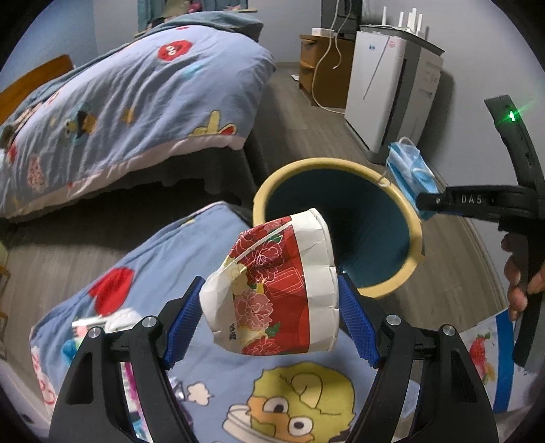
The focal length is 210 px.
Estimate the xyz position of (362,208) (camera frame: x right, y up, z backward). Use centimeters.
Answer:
(17.9, 2.6, -39.4)

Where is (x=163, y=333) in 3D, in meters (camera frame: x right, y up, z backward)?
(-0.041, -0.042, -0.064)

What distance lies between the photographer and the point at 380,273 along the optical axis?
35.5 centimetres

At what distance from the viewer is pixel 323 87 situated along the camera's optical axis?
3.603ft

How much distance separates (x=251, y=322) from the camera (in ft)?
0.34

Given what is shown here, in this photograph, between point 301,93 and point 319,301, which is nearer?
point 319,301

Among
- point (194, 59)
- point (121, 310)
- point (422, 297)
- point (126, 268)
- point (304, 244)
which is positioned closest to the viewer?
point (304, 244)

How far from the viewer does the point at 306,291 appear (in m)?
0.10

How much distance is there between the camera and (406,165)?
0.19 m

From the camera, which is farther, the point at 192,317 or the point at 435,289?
the point at 435,289

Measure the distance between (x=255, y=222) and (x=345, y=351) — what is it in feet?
0.64

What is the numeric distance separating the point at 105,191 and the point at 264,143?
66.4 centimetres

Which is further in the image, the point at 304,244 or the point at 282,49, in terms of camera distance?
the point at 282,49

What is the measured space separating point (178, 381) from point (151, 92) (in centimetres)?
47.3

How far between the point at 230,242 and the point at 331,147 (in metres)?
0.77

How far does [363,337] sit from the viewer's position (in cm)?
6.9

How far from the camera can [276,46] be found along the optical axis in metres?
2.04

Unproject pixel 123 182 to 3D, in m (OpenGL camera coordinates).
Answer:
(-0.413, 0.111, -0.471)

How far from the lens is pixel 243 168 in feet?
1.58

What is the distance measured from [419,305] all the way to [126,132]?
83.2cm

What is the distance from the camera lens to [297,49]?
2066 millimetres

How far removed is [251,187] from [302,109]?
926 mm

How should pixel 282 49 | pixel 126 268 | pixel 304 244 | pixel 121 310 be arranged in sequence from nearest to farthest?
pixel 304 244 < pixel 121 310 < pixel 126 268 < pixel 282 49
